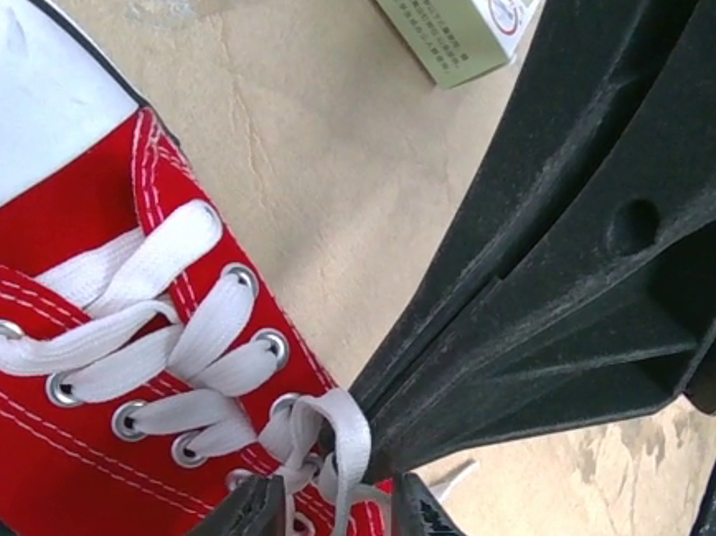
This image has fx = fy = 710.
Operator: Measured from the shoe at (55, 355), is the small box at (457, 10) up or down in the camera frame? Answer in JSON.
Robot: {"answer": "up"}
Operator: Is the shoe at (55, 355) left or right of the fingertips from this viewpoint? Answer in JSON.
Robot: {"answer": "left"}
Operator: Destination is the small box at (457, 10). Moving the shoe at (55, 355) there: closer to the camera or farther from the camera? Answer in JSON.
Robot: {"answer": "farther"}
Operator: Consider the small box at (457, 10). Is the shoe at (55, 355) to its right or its left in the image? Answer in JSON.
Robot: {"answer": "left"}
